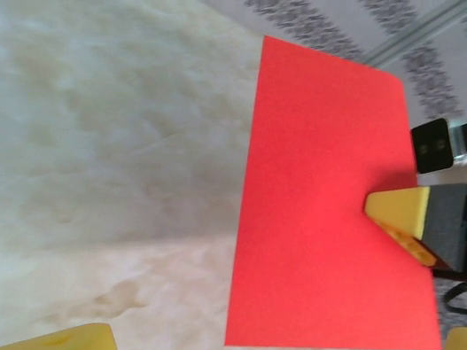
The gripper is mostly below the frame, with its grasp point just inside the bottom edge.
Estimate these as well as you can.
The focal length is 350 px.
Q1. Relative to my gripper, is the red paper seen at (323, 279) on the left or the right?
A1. Right

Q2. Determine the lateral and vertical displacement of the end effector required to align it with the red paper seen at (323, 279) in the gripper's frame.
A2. Right by 24 mm, then down by 45 mm

